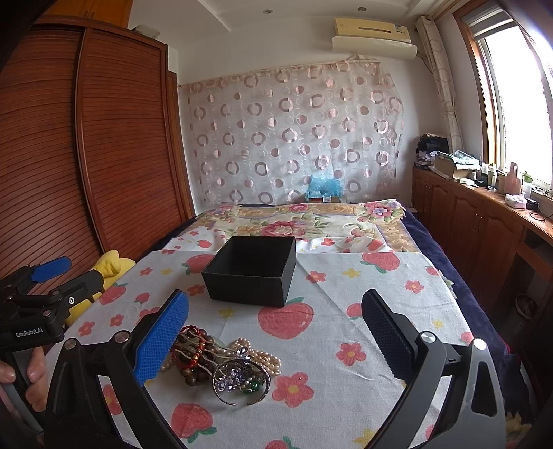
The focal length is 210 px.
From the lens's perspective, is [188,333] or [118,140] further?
[118,140]

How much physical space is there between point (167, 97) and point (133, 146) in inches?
18.92

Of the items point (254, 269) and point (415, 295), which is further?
point (254, 269)

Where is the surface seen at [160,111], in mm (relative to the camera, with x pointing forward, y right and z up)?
(1086, -756, 798)

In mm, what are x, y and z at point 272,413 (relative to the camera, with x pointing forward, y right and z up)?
(157, -3, -183)

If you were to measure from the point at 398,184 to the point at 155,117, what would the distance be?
7.374 feet

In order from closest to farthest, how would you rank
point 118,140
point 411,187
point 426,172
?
point 118,140 → point 426,172 → point 411,187

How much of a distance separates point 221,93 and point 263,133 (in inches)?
26.41

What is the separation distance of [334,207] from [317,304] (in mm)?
1210

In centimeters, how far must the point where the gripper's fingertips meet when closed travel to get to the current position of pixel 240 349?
14.0

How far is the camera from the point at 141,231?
1.024 meters

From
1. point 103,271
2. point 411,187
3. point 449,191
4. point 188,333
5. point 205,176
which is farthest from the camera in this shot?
point 205,176

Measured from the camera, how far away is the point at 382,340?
0.076 metres

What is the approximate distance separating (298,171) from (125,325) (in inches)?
81.22

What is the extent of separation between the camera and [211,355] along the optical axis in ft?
0.692

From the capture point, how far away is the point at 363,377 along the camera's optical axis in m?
0.181

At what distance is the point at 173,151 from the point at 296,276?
1336mm

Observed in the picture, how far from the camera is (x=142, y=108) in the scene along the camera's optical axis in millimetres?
919

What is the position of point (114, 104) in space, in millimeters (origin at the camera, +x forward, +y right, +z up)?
(709, -830, 664)

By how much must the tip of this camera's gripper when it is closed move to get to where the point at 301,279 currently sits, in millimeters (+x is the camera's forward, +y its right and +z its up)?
(235, 44, -44)

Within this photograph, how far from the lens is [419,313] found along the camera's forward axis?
0.243 m

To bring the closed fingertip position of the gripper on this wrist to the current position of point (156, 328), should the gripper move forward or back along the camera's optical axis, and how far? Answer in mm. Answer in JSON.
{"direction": "back", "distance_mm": 57}

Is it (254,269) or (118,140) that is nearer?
(254,269)

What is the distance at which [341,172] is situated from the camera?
2.039 m

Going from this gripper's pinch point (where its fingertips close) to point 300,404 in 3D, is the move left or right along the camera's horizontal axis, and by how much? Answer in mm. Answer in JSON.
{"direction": "right", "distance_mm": 25}

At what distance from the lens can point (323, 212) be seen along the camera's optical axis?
1.384 meters

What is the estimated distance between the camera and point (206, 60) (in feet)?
5.652
